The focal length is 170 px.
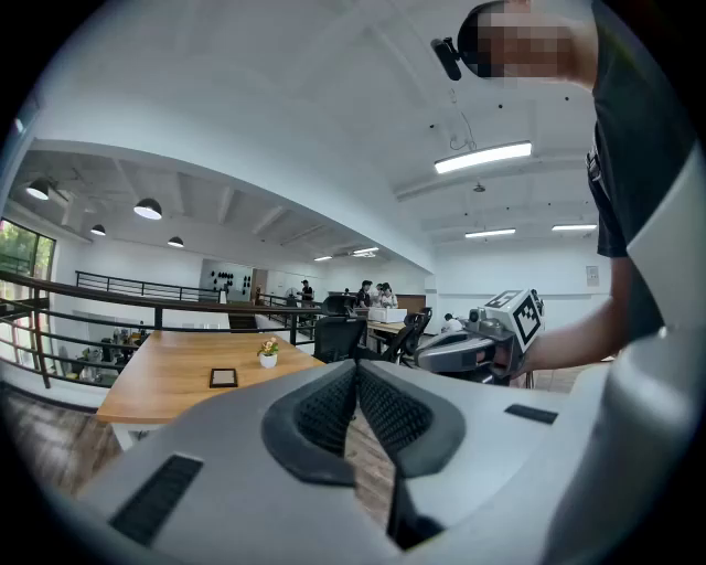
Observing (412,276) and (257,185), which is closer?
(257,185)

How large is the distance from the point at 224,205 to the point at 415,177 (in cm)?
500.1

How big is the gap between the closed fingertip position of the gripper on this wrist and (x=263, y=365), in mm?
874

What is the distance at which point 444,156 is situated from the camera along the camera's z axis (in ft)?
7.132

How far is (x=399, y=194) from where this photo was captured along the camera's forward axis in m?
3.216

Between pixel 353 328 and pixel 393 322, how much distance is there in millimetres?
1688

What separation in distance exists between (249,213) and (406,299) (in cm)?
578.4

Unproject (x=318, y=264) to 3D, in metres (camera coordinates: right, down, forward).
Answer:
(-1.266, -0.621, 5.888)

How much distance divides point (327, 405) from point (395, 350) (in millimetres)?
1704

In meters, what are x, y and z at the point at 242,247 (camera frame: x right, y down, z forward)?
(-4.050, -1.232, 5.341)

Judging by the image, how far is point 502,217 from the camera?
3.249 m

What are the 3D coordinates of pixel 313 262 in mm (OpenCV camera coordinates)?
(-1434, -705, 5905)

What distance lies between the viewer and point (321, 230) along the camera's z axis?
205.23 inches

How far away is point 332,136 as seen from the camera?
204.6cm

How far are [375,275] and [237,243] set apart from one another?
204.24 inches

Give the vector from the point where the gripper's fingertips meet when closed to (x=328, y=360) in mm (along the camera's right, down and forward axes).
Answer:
(-200, 548, 1079)

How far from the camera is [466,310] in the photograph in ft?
14.482

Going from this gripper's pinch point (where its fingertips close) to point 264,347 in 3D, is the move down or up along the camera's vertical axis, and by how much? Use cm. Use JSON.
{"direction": "down", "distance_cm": 27.4}

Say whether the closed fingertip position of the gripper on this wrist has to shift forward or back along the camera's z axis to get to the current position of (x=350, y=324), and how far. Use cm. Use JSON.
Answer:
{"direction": "forward", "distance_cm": 115.9}

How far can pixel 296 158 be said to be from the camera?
1.691 m

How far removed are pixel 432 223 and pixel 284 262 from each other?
5.062 m

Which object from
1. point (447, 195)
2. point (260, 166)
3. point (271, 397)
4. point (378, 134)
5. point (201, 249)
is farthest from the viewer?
point (201, 249)

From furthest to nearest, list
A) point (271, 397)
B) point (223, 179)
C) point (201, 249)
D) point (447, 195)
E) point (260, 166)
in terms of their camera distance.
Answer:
point (201, 249) → point (447, 195) → point (260, 166) → point (223, 179) → point (271, 397)

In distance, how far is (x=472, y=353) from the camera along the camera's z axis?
173 millimetres

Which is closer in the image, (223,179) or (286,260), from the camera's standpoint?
(223,179)

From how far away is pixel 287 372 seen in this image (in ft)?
2.381

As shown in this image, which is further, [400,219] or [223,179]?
[400,219]
